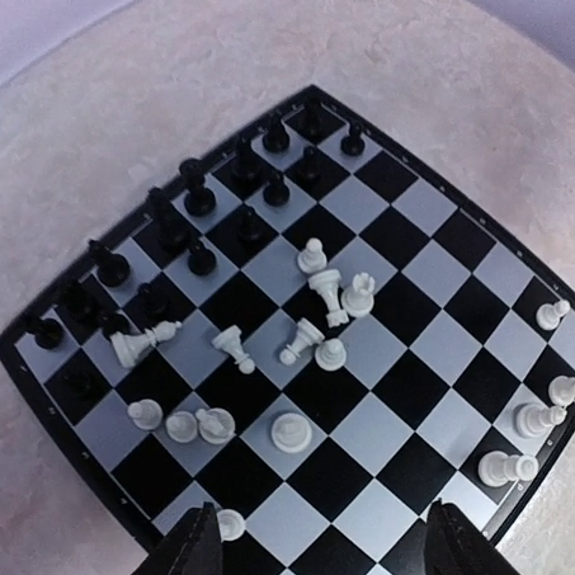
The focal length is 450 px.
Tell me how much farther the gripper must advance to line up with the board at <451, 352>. About 14.0 cm
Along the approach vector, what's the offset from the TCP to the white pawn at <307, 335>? About 13.0 cm
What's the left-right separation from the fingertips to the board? Right by 7.3 cm
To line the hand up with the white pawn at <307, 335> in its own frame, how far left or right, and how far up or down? Left by 0.5 cm, then down by 2.4 cm
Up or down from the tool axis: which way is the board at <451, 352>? Down
